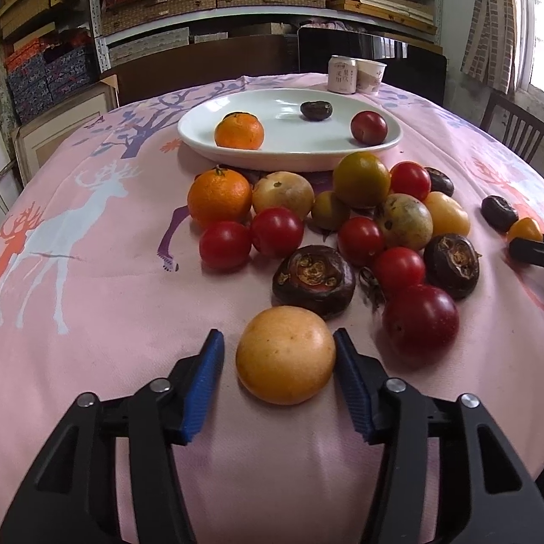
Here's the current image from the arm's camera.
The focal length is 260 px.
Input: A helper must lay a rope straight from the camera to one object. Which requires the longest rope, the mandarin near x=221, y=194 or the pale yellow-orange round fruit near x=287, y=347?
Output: the mandarin
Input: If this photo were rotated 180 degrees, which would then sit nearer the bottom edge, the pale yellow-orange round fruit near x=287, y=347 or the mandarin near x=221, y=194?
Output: the mandarin
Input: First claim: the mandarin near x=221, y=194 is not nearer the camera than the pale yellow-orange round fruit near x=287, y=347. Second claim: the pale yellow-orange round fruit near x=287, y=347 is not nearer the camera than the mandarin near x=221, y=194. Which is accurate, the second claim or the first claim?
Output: the first claim
